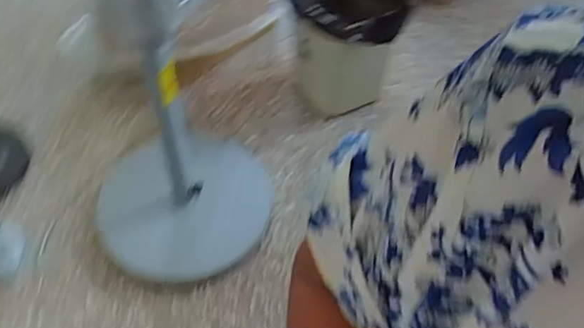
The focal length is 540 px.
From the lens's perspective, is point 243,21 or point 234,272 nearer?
point 234,272

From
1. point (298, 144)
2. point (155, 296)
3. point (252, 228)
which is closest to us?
point (155, 296)

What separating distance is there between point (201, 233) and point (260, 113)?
1.158ft

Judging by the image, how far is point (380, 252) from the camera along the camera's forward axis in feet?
0.99

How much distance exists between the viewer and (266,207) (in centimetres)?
110.8

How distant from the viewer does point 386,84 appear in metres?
1.33

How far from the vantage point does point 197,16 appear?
46.59 inches

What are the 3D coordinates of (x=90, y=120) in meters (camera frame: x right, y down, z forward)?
(-0.455, -0.099, 1.198)

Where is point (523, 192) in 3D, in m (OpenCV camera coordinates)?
(0.086, 0.011, 0.207)

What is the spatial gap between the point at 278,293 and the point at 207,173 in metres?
0.27

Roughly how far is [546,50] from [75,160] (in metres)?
1.12

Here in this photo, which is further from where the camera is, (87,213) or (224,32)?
(224,32)

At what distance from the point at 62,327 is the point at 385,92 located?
0.86 metres

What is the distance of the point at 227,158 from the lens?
44.10 inches

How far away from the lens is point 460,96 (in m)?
0.22

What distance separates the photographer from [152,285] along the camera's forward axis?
38.57 inches

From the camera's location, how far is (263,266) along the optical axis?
102.1cm

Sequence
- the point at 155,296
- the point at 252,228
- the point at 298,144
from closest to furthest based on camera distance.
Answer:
the point at 155,296 → the point at 252,228 → the point at 298,144

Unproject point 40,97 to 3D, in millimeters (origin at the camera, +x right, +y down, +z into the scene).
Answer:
(-565, -149, 1182)

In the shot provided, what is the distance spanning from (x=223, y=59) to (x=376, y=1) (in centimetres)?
39.6

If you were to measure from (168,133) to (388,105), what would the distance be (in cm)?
54.6

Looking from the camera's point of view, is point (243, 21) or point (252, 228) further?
point (243, 21)

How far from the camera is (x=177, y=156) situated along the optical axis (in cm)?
100.4
